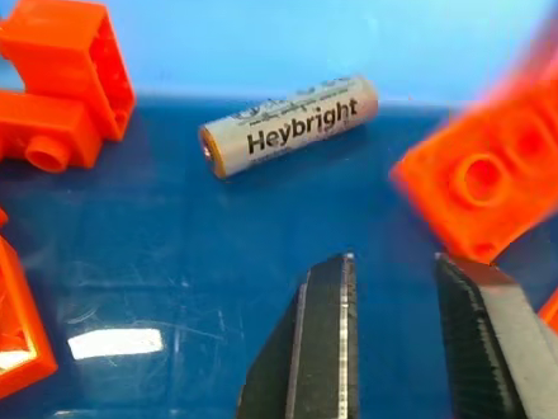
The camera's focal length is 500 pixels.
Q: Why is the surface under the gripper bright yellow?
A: It isn't yellow, the surface under the gripper is blue.
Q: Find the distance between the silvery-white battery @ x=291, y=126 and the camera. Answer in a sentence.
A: The depth is 14.8 cm.
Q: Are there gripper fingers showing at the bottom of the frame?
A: Yes, two dark gripper fingers come up from the bottom edge.
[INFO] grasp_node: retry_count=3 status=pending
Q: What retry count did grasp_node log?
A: 3 retries
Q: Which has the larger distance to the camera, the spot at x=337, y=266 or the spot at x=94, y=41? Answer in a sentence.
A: The spot at x=94, y=41 is the more distant one.
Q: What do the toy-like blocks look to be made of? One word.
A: Plastic
